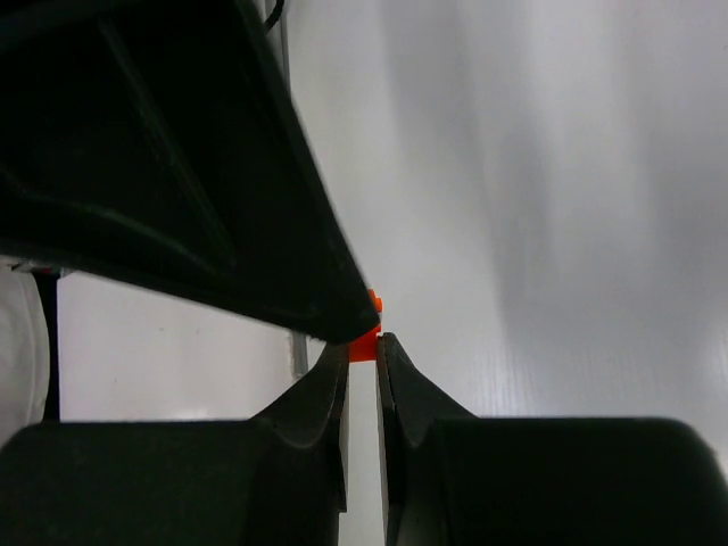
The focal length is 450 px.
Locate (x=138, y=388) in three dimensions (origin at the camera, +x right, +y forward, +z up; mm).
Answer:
(-307, 582, -144)

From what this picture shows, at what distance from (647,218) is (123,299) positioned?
62.3 cm

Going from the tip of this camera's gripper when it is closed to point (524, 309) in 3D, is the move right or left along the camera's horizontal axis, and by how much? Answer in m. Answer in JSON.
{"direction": "right", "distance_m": 0.099}

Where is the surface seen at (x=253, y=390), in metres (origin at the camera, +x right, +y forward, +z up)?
(-0.116, 0.436, -0.109)

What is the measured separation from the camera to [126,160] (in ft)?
0.279

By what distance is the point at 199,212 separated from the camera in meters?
0.089

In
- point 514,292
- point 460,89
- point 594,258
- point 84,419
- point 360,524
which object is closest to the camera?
point 594,258

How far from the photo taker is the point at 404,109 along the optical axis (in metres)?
0.342

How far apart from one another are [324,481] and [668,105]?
0.266 metres

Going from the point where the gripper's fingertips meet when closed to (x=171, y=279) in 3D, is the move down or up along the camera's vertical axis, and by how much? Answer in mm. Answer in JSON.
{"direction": "up", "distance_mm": 21}

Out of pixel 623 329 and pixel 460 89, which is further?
pixel 460 89

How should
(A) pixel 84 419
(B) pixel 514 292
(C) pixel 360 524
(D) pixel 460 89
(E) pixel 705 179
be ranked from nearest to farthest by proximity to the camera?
(E) pixel 705 179, (B) pixel 514 292, (D) pixel 460 89, (C) pixel 360 524, (A) pixel 84 419

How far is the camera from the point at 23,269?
30.03 inches

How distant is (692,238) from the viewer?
0.748 ft

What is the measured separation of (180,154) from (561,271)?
0.236 m

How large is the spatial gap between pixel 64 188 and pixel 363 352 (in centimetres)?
8.8

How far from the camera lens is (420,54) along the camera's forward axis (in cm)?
33.4

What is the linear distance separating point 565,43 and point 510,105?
46 millimetres

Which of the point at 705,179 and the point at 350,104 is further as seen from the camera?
the point at 350,104

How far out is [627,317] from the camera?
0.804ft

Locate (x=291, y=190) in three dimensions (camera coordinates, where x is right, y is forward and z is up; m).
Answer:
(-0.017, 0.095, 0.019)

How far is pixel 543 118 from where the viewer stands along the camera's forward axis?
27.7 cm

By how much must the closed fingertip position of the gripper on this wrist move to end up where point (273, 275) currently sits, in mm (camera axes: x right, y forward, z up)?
(-19, -52, 22)

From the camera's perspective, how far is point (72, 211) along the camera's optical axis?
8.4 centimetres

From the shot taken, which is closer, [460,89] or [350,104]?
[460,89]

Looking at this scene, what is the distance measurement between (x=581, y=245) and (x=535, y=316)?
51mm

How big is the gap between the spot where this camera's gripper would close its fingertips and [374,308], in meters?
0.044
